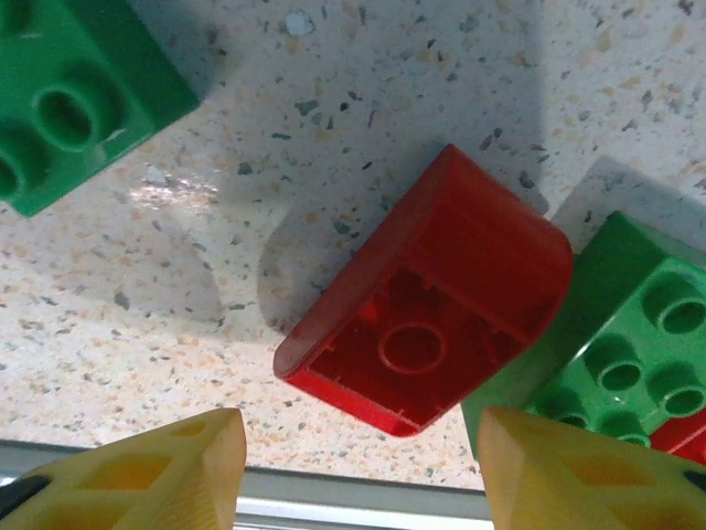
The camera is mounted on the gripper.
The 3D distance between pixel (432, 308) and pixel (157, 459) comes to 5.3 centimetres.
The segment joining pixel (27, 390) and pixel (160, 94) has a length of 10.5 centimetres.
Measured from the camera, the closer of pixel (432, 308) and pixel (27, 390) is pixel (432, 308).
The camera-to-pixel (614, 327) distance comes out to 8.3 centimetres.
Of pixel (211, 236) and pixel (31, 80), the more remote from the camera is pixel (211, 236).
